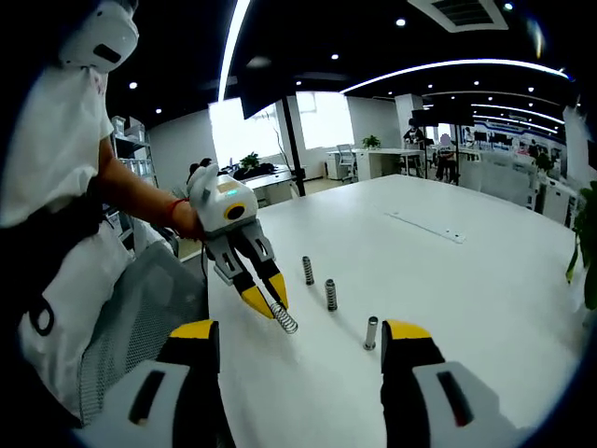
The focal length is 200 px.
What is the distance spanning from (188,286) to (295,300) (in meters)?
0.233

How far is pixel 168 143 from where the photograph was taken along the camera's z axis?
11.443 feet

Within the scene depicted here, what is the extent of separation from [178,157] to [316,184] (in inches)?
135.04

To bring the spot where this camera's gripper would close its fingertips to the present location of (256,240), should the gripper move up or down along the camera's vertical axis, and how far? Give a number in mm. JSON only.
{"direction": "up", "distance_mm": 50}

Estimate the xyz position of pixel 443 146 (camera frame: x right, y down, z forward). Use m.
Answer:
(2.999, -1.815, 3.071)

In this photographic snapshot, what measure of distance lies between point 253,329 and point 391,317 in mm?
218

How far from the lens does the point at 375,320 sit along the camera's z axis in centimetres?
20.0

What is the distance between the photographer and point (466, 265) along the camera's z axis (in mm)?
303

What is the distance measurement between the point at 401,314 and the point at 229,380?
270 millimetres

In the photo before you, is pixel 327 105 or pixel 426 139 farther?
pixel 327 105

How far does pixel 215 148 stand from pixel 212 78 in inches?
66.14

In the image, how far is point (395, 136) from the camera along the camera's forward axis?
556.5 cm

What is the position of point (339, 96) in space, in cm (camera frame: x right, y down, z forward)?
(106.9, -387.1, 460.1)

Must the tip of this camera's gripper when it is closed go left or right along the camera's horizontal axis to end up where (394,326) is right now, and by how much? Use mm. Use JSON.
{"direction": "right", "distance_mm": 40}

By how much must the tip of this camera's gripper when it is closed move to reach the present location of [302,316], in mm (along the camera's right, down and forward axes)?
(-2, 75, 172)

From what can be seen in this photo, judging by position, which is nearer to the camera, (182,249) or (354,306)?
(354,306)

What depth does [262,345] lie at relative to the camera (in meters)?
0.253

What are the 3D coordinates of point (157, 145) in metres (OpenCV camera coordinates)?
(-3.414, -2.051, 3.389)

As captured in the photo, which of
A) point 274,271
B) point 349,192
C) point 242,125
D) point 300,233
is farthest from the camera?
point 242,125

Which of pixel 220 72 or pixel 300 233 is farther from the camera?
pixel 220 72

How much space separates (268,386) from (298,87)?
5606 millimetres

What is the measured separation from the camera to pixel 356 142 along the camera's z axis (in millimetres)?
5204

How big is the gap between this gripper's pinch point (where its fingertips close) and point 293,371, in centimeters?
14.5

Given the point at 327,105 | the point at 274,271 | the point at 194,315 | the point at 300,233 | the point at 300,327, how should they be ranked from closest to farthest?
the point at 274,271, the point at 300,327, the point at 194,315, the point at 300,233, the point at 327,105

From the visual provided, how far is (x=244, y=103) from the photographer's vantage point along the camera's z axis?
1.088 metres

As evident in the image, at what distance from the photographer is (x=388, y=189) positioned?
2.862 feet

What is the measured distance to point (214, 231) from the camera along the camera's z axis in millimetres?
227
